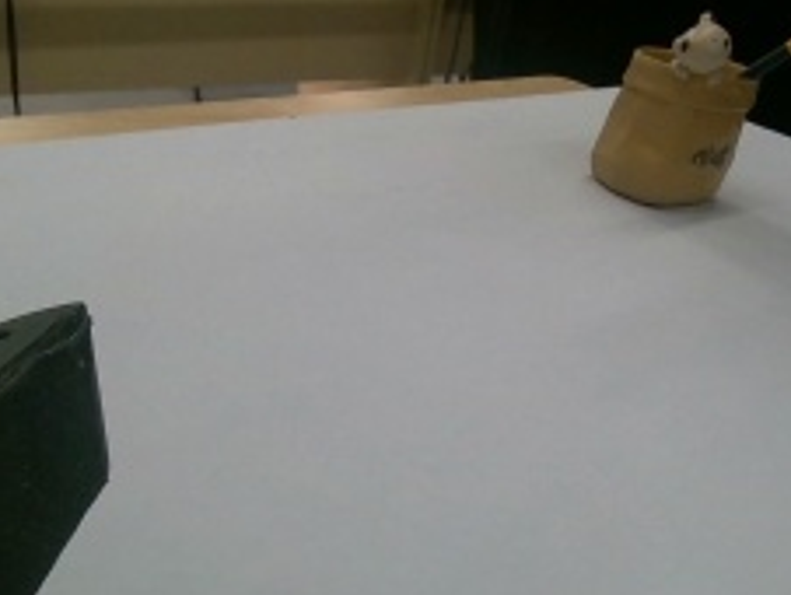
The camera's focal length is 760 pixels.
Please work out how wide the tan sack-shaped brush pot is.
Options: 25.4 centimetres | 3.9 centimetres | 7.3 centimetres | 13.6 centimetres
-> 7.3 centimetres
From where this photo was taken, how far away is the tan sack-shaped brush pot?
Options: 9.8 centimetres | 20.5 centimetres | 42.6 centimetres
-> 42.6 centimetres
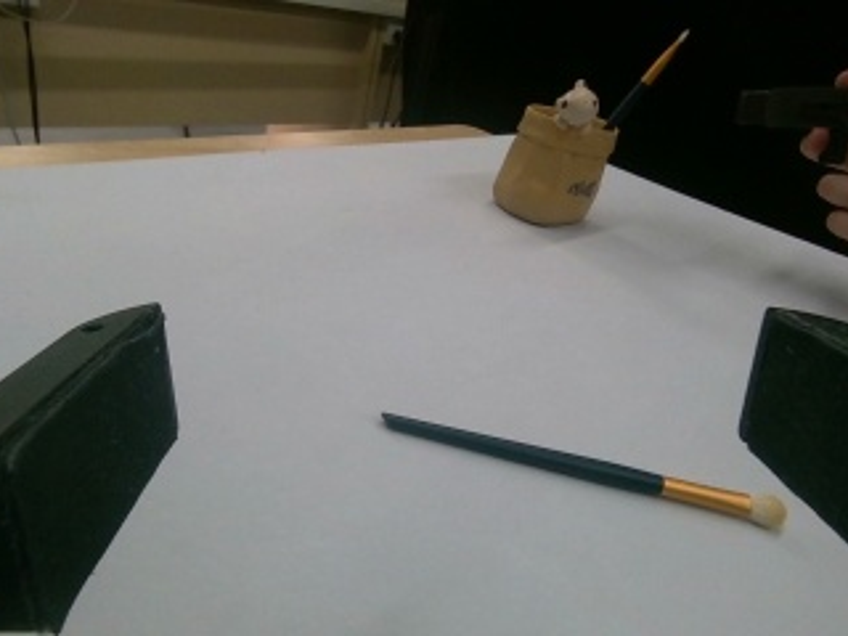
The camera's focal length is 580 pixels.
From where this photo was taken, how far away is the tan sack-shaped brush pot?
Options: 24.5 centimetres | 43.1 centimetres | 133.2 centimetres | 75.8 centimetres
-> 43.1 centimetres
